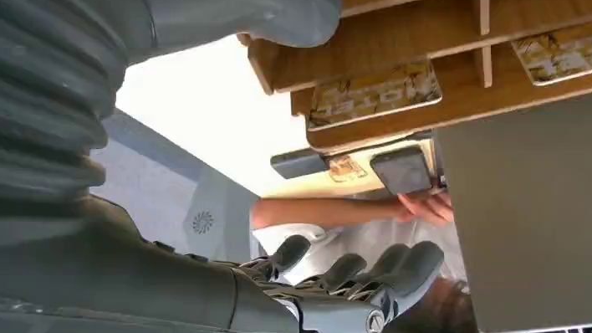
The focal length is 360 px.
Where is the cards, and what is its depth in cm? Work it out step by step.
Pixel: (376, 94)
Opposite edges: (310, 108), (437, 80)
Apparent size = sqrt((437 - 310)^2 + (108 - 80)^2) = 130 px
Real size: about 5.3 cm
Distance = focal length * real size / apparent size = 360 * 5.3 / 130 = 14.7 cm
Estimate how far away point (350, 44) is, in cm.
16.9
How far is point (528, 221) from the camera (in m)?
0.284
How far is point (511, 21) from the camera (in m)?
0.147
